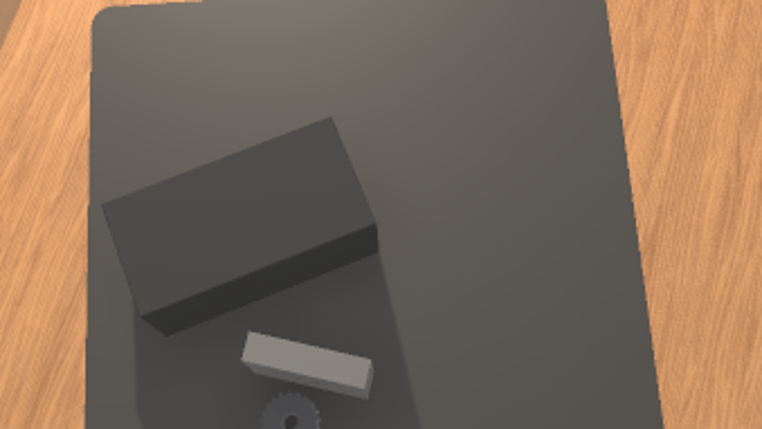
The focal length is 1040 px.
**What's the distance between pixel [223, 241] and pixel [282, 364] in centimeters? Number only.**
9.4

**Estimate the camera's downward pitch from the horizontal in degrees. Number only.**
74

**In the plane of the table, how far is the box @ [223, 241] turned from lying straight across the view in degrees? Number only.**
22

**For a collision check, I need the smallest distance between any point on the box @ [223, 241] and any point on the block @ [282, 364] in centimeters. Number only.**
3.4

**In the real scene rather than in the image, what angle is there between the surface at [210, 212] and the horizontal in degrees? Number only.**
0

